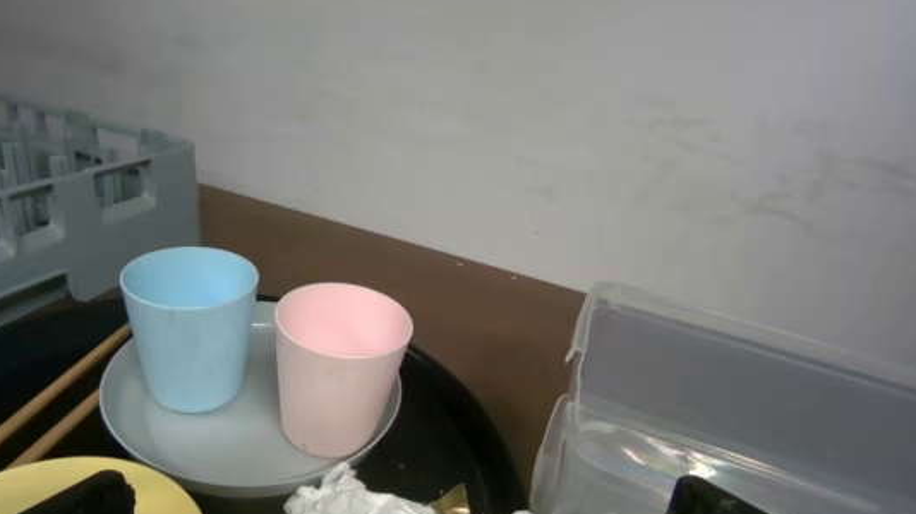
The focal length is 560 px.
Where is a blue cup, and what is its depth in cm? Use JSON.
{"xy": [189, 283], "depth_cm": 35.3}
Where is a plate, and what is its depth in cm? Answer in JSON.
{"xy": [220, 448], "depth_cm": 32.9}
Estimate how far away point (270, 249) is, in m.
0.593
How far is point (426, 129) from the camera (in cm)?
60.3
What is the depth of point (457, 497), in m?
0.307
